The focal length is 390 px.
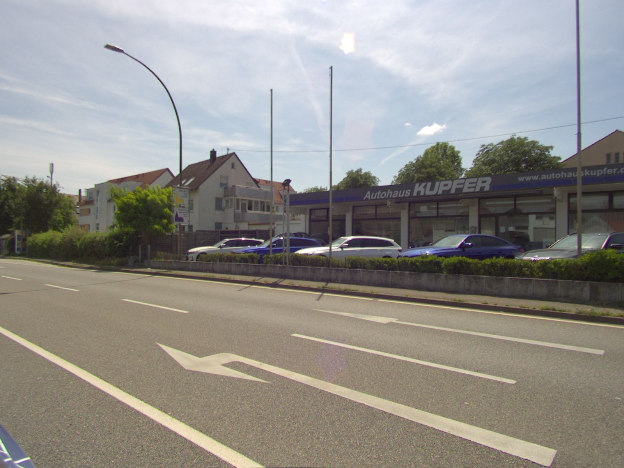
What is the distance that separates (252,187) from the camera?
4848 cm

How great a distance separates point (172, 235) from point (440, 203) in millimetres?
16227

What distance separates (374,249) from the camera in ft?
51.3

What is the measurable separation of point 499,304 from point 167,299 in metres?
7.72

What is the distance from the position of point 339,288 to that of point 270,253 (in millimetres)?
7804

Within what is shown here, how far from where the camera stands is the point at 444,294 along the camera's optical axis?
9.57 meters

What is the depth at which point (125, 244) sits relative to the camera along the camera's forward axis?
22491 millimetres

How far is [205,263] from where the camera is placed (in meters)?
16.8

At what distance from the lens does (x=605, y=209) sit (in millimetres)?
17983

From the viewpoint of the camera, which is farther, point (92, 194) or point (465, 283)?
point (92, 194)

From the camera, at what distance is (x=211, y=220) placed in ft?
145

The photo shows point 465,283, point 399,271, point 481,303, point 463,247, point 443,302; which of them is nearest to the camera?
point 481,303

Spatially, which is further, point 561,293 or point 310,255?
point 310,255

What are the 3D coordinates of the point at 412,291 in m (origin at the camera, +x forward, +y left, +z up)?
(10.28, -2.63, -1.45)

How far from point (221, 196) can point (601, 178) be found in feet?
120

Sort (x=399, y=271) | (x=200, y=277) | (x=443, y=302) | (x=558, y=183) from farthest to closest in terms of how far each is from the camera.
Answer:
(x=558, y=183) > (x=200, y=277) > (x=399, y=271) > (x=443, y=302)

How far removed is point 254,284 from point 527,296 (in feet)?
25.2

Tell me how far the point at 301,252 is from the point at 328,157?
3.81 metres

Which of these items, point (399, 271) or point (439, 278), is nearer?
point (439, 278)

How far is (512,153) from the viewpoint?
40124mm

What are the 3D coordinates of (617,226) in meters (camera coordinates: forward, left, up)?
(17.72, -13.56, 0.34)

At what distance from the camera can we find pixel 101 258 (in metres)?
23.7

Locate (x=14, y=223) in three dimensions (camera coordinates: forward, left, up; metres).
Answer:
(47.46, 37.26, 1.26)
